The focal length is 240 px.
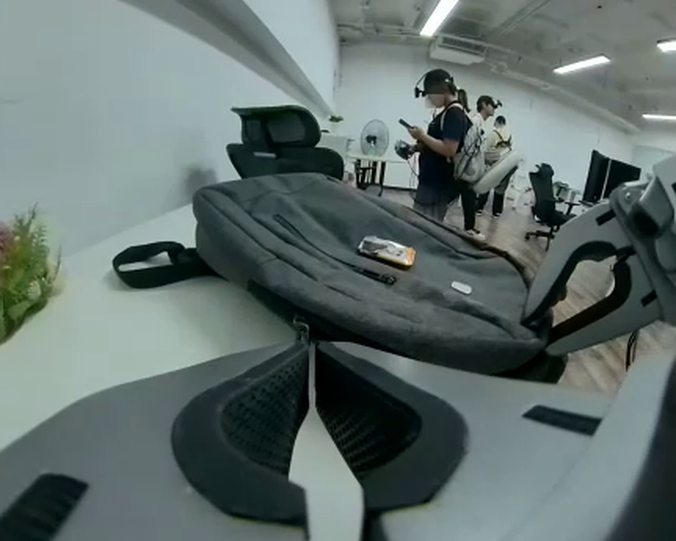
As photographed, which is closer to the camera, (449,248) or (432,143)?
(449,248)

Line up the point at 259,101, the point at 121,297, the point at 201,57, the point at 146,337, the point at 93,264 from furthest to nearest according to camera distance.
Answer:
the point at 259,101, the point at 201,57, the point at 93,264, the point at 121,297, the point at 146,337

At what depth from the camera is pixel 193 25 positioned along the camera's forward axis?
46.7 centimetres

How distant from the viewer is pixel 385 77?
3473 millimetres

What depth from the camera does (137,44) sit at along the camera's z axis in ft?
1.040

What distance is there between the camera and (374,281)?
234mm

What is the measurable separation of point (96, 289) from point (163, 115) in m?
0.645

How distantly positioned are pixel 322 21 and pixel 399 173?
248.9 cm

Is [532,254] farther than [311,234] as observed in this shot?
Yes

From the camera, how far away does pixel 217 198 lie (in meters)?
0.256

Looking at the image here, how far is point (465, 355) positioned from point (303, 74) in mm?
2134

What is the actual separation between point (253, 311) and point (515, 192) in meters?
5.201

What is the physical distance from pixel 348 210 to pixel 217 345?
0.252 metres

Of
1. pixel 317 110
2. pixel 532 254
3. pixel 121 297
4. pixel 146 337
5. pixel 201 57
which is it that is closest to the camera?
pixel 146 337

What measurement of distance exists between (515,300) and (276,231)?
282mm

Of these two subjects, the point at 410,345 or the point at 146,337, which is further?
the point at 146,337

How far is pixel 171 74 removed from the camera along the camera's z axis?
1.583 ft

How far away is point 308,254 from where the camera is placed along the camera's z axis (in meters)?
0.225

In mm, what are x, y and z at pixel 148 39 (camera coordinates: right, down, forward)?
(-527, -628, 340)

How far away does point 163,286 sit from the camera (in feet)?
0.802

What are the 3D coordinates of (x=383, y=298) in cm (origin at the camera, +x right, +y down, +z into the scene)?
(3.5, 2.2, 18.2)

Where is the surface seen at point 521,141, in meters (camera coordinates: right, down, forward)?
(3.754, -2.368, 3.704)

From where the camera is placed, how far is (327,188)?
0.377 metres
